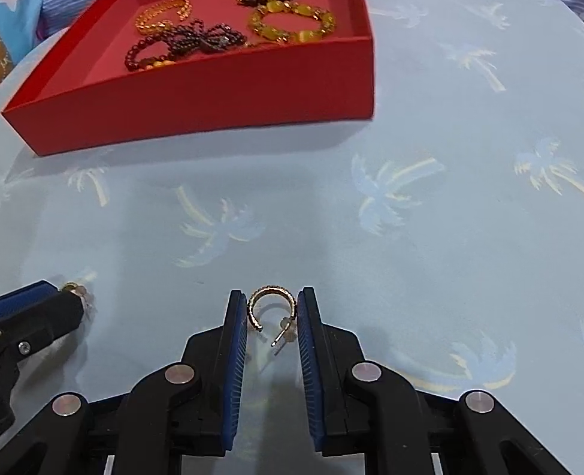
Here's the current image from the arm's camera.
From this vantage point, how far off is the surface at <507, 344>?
Roughly 12.2 cm from the viewpoint.

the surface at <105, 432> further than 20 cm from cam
No

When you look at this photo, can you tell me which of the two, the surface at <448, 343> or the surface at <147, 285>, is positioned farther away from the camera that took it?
The surface at <147, 285> is more distant.

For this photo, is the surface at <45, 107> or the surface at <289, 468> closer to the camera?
It's the surface at <289, 468>.

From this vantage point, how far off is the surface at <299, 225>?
It's roughly 16.3 cm from the lens.

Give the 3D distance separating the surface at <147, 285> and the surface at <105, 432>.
roughly 10.1 cm

